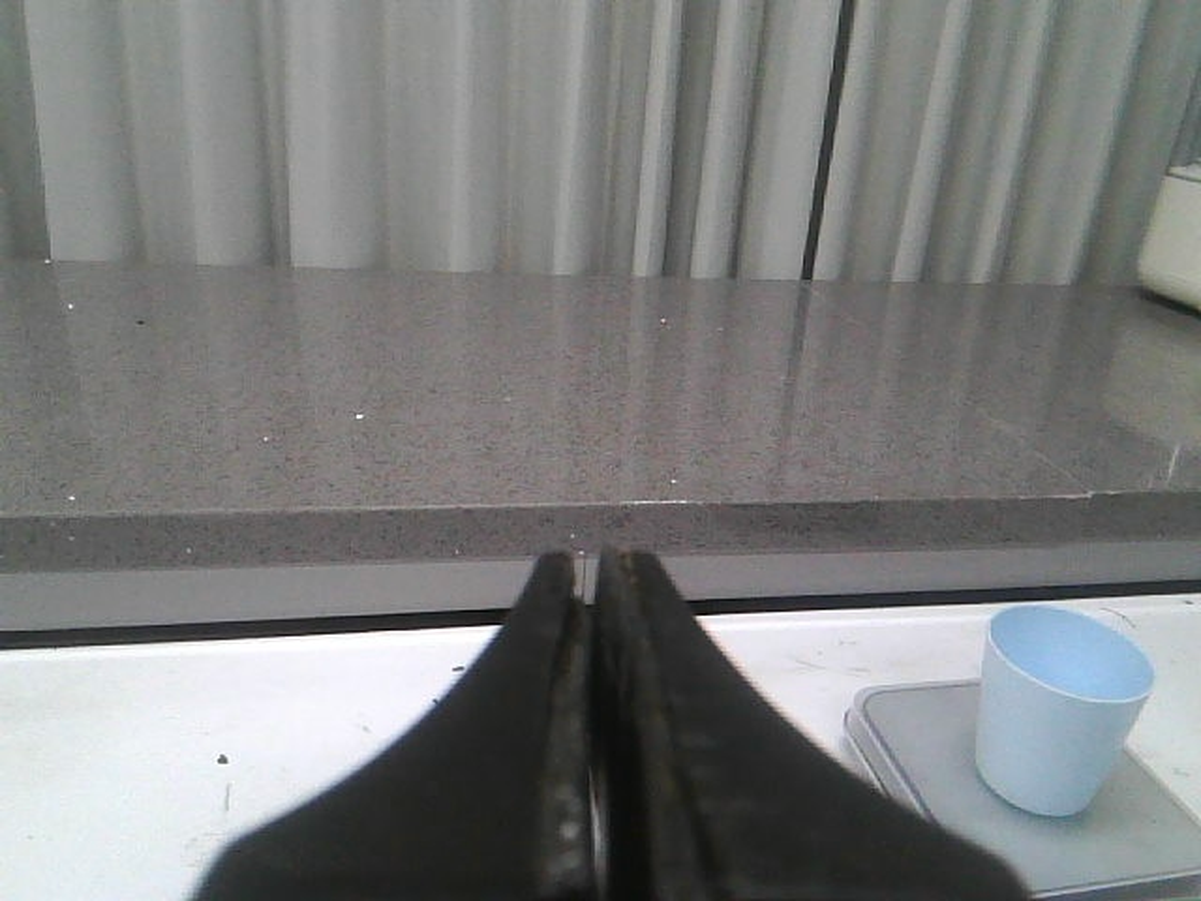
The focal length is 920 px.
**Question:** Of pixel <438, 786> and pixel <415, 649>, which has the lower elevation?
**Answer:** pixel <415, 649>

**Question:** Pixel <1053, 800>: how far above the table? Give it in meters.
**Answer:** 0.053 m

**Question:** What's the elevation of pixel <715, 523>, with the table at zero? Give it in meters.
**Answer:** 0.078 m

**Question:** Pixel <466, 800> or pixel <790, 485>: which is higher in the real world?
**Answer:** pixel <466, 800>

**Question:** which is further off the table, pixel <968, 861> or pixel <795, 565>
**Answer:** pixel <968, 861>

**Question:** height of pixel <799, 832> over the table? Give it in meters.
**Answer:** 0.343 m

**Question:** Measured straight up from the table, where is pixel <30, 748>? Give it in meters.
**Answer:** 0.000 m

